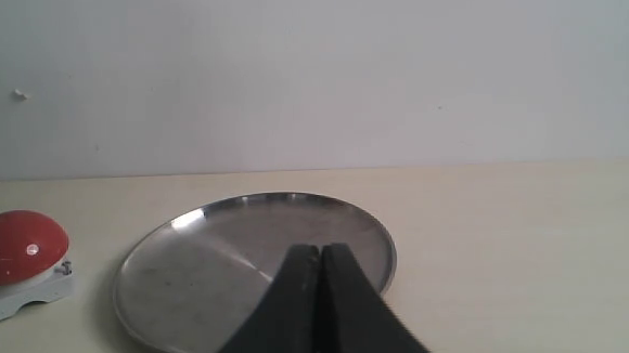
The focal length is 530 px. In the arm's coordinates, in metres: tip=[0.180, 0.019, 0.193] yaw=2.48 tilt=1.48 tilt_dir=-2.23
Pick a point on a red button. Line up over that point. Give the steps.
Red button: pixel (15, 259)
Where the gripper would land: below the picture
Offset right in the picture: about -0.264 m
Offset up in the picture: about 0.269 m
Picture right, in the arm's axes = (cos(yaw), sin(yaw)) = (cos(2.48), sin(2.48)) = (-0.789, 0.614)
Picture up, in the arm's axes = (-sin(yaw), cos(yaw)) = (-0.614, -0.789)
Move = offset right * picture right + offset up * picture up = -0.264 * (-0.789, 0.614) + 0.269 * (-0.614, -0.789) = (0.043, -0.374) m
Goal = tip + move = (0.180, 0.019) + (0.043, -0.374) = (0.223, -0.355) m
Distance to move = sqrt(0.043^2 + (-0.374)^2) = 0.376 m
Lined up before the move (within 0.02 m)? 0.376 >= 0.02, so no
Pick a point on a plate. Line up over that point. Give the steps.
Plate: pixel (244, 265)
Where the gripper would land: below the picture
Offset right in the picture: about -0.086 m
Offset up in the picture: about 0.308 m
Picture right, in the arm's axes = (cos(yaw), sin(yaw)) = (cos(2.48), sin(2.48)) = (-0.789, 0.614)
Picture up, in the arm's axes = (-sin(yaw), cos(yaw)) = (-0.614, -0.789)
Move = offset right * picture right + offset up * picture up = -0.086 * (-0.789, 0.614) + 0.308 * (-0.614, -0.789) = (-0.121, -0.296) m
Goal = tip + move = (0.180, 0.019) + (-0.121, -0.296) = (0.059, -0.277) m
Distance to move = sqrt((-0.121)^2 + (-0.296)^2) = 0.320 m
Lined up before the move (within 0.02 m)? 0.320 >= 0.02, so no
